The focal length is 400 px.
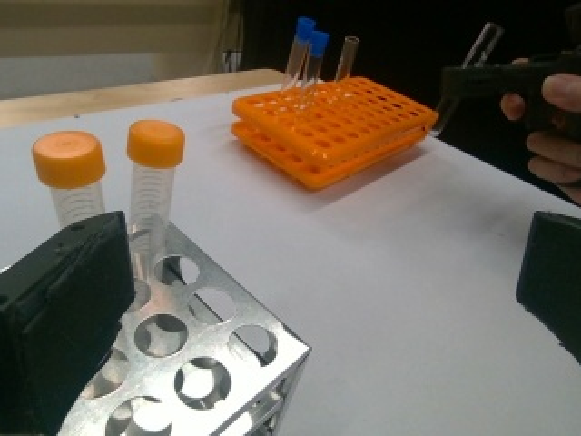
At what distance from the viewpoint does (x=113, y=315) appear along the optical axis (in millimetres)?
82

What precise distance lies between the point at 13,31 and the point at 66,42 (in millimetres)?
165

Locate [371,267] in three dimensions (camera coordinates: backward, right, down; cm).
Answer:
(-31.1, 6.3, 3.9)

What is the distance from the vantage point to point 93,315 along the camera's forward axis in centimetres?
7.4

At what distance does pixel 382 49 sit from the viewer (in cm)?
119.1

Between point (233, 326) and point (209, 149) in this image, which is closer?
point (233, 326)

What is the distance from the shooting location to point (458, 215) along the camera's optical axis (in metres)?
0.40

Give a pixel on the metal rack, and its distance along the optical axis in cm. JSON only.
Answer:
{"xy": [198, 362], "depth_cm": 14.1}

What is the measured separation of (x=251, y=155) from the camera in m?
0.41

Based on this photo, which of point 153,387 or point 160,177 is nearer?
point 153,387

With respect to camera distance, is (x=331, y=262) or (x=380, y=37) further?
(x=380, y=37)

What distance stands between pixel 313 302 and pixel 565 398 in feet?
0.56

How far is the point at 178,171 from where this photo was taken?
358mm

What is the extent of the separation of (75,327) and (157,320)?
0.272 feet

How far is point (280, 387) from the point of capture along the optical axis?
16.4 cm

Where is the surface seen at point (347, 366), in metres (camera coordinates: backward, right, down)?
(-0.236, 0.034, 0.089)

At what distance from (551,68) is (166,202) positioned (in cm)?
29.7

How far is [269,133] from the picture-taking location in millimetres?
368
